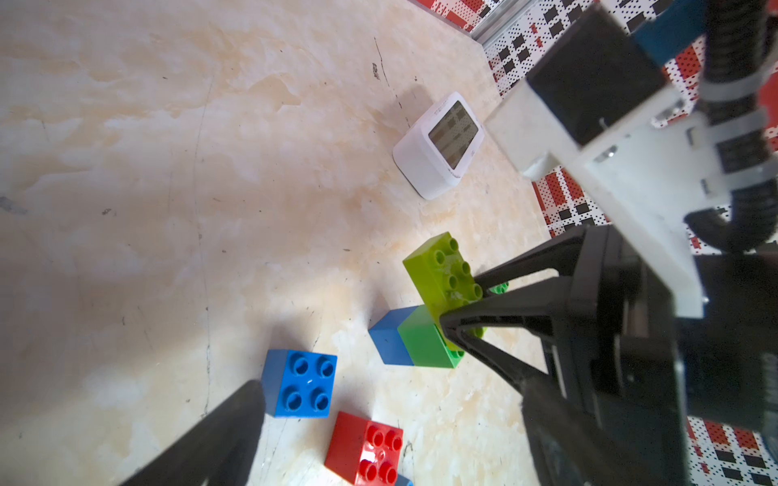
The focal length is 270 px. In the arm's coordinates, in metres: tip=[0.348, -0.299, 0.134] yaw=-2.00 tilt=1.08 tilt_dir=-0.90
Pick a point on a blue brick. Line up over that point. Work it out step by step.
Blue brick: pixel (298, 373)
Where the gripper would land: (299, 388)
Gap right in the picture: about -0.003 m
Gap up in the picture: about 0.007 m
Picture right, in the arm's axes = (cos(yaw), sin(yaw)) = (cos(-2.00), sin(-2.00)) = (-0.416, -0.909)
Picture up, in the arm's axes = (-sin(yaw), cos(yaw)) = (0.909, -0.416)
Move = gap right * picture right + gap up * picture up = -0.003 * (-0.416, -0.909) + 0.007 * (0.909, -0.416) = (0.008, 0.000) m
Target = tip + move = (0.348, -0.299) + (0.008, 0.000) = (0.356, -0.299) m
Distance to move = sqrt(0.008^2 + 0.000^2) = 0.008 m
Lined up to begin with (within 0.02 m)? 0.008 < 0.02, so yes
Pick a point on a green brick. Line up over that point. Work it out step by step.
Green brick: pixel (422, 339)
Where the gripper would land: (299, 388)
Gap right in the picture: about 0.076 m
Gap up in the picture: about 0.027 m
Picture right, in the arm's axes = (cos(yaw), sin(yaw)) = (cos(-2.00), sin(-2.00)) = (-0.416, -0.909)
Picture up, in the arm's axes = (-sin(yaw), cos(yaw)) = (0.909, -0.416)
Move = gap right * picture right + gap up * picture up = 0.076 * (-0.416, -0.909) + 0.027 * (0.909, -0.416) = (-0.007, -0.080) m
Target = tip + move = (0.348, -0.299) + (-0.007, -0.080) = (0.341, -0.379) m
Distance to move = sqrt((-0.007)^2 + (-0.080)^2) = 0.080 m
Lined up to begin with (within 0.02 m)? 0.080 >= 0.02, so no
